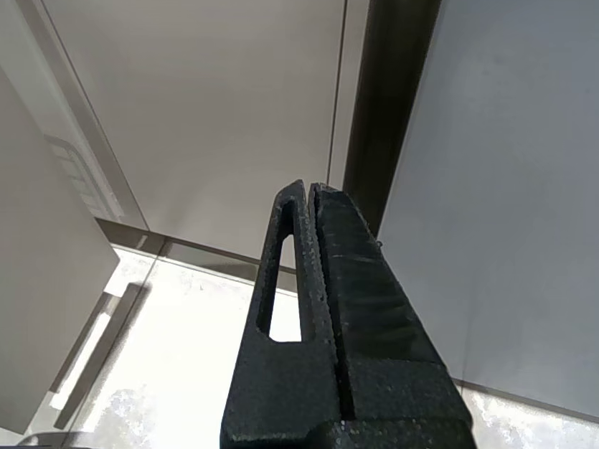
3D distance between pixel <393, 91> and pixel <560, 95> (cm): 16.6
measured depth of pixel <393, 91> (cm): 42.6
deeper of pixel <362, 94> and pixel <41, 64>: pixel <41, 64>
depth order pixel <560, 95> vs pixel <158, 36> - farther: pixel <158, 36>
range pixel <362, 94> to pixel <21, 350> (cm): 53.9
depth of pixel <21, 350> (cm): 58.6
